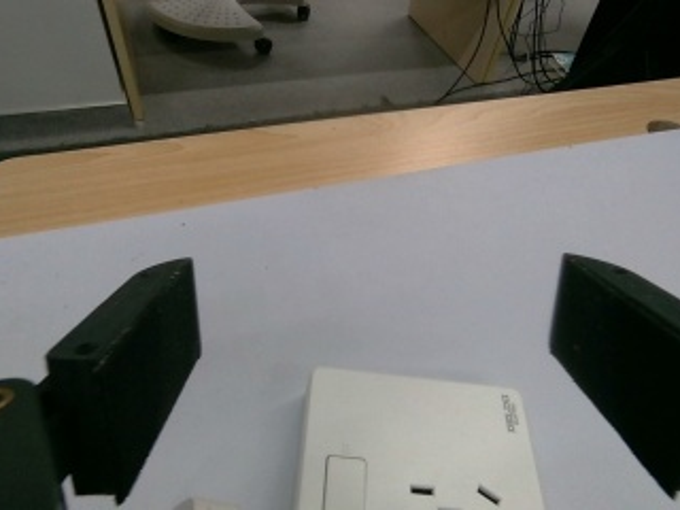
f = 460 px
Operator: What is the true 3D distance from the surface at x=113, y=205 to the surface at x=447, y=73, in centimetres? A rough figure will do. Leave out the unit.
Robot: 160
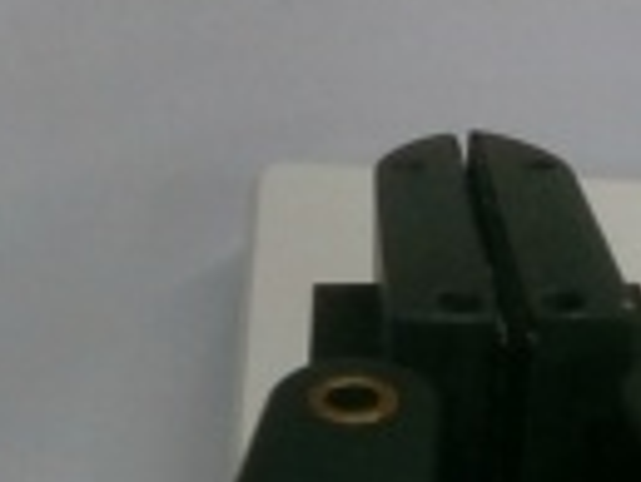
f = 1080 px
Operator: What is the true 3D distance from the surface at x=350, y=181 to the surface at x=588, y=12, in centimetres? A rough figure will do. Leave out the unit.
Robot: 8
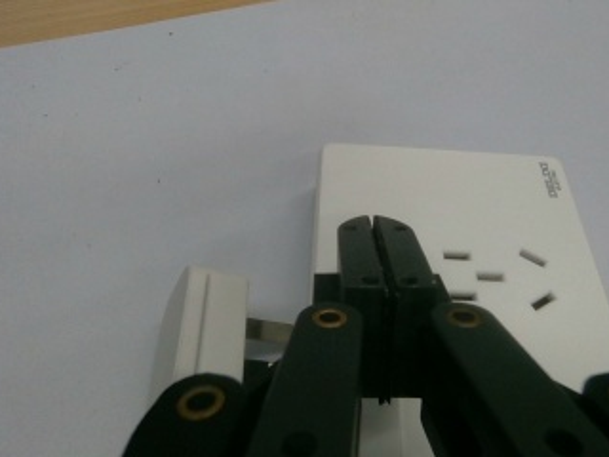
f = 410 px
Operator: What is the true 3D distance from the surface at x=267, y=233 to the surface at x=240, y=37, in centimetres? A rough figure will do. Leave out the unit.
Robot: 12
